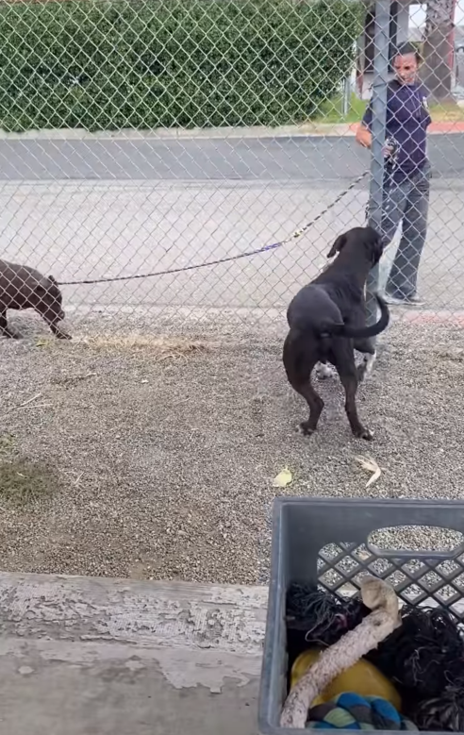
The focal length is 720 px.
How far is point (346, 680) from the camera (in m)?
1.536
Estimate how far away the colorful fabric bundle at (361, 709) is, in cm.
137.3
